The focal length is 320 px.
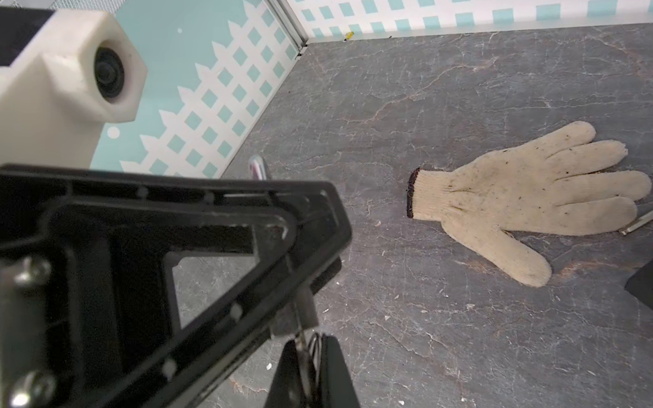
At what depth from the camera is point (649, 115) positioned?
336 mm

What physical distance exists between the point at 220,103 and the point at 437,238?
1.830ft

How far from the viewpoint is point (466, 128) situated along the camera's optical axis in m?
0.435

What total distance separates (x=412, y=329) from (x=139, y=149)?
0.582 m

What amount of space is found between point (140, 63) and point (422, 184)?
0.353 metres

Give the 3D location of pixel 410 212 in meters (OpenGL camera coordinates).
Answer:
(0.104, -0.008, -0.410)

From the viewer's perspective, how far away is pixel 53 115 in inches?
4.07

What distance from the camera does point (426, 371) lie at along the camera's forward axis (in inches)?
13.26

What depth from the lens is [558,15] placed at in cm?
46.1

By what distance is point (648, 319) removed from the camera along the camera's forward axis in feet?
0.908

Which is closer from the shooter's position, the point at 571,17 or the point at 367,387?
the point at 367,387

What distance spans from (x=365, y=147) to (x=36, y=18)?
1.447 feet

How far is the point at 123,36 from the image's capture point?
0.123 metres

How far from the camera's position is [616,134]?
0.344m

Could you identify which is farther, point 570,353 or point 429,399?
point 429,399

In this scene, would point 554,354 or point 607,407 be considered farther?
point 554,354

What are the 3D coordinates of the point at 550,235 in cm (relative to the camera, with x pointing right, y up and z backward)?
(22.3, -2.8, -33.5)

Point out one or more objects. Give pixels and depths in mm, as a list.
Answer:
- thin metal key (305, 362): 85 mm
